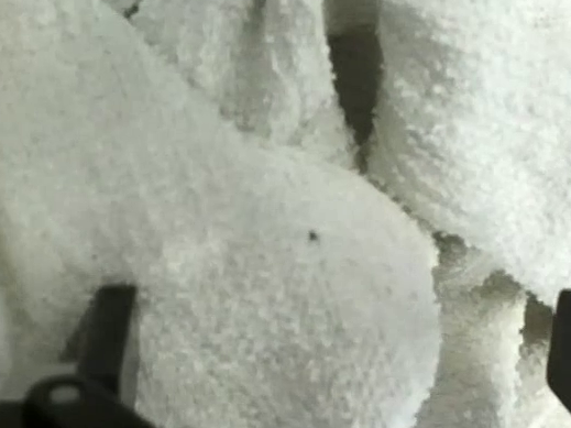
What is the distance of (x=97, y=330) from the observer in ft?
0.44

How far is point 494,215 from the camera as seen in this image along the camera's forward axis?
17.4 cm

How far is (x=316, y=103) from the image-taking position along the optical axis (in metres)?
0.16

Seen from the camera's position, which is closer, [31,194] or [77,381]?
[77,381]

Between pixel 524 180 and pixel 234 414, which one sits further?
pixel 524 180

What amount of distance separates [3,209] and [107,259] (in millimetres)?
22

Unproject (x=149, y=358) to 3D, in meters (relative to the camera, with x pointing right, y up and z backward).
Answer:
(-0.026, -0.027, -0.149)

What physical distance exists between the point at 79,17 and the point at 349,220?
2.54 inches

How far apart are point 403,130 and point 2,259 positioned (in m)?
0.08

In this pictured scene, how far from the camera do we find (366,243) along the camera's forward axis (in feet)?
0.52

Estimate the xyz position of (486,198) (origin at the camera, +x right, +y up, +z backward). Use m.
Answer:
(0.041, 0.003, -0.171)

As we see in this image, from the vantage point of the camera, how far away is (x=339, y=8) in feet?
0.54

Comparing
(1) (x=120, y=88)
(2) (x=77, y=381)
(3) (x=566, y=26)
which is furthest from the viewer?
(3) (x=566, y=26)

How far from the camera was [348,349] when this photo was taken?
151 mm

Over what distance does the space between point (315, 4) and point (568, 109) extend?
2.26 inches

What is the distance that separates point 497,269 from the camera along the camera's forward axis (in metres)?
0.20

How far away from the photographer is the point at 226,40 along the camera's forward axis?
0.504 ft

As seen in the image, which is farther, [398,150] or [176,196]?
[398,150]

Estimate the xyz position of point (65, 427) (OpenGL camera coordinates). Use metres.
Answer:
(-0.029, -0.028, -0.105)

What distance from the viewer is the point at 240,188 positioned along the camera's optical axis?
15.0 cm

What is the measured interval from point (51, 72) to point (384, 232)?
0.07 m

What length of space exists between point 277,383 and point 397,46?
6.9 centimetres

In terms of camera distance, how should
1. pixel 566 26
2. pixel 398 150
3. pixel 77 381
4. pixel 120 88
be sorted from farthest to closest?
pixel 566 26 > pixel 398 150 > pixel 120 88 > pixel 77 381
